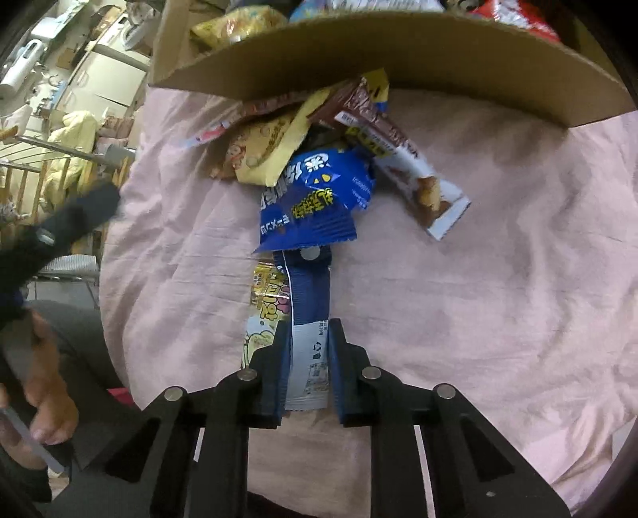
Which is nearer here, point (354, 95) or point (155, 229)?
point (354, 95)

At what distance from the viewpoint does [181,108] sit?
203 millimetres

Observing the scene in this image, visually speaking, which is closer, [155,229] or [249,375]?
[249,375]

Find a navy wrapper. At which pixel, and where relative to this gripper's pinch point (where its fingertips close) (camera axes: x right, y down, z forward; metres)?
(309, 295), offset (-0.001, -0.022, -0.012)

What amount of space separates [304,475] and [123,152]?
1.74 metres

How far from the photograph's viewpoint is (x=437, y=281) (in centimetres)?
10.5

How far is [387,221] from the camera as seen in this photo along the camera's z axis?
0.12 meters

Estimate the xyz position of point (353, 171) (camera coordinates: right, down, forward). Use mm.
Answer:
(19, -40, 99)

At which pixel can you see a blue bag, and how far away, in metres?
(311, 203), 0.100 metres

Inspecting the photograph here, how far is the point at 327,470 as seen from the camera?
0.364 ft

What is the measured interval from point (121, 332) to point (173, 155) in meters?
0.20

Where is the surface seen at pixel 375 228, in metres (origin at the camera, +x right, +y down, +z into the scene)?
(0.033, -0.018, 0.119)

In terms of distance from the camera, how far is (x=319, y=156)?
0.323 ft

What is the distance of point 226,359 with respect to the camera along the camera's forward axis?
150 mm

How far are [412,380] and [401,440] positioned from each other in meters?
0.07

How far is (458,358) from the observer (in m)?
0.10

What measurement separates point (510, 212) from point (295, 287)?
11.5 centimetres

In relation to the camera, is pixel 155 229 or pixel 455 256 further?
pixel 155 229

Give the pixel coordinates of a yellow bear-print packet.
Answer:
[259, 318]

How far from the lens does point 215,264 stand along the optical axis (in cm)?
15.9
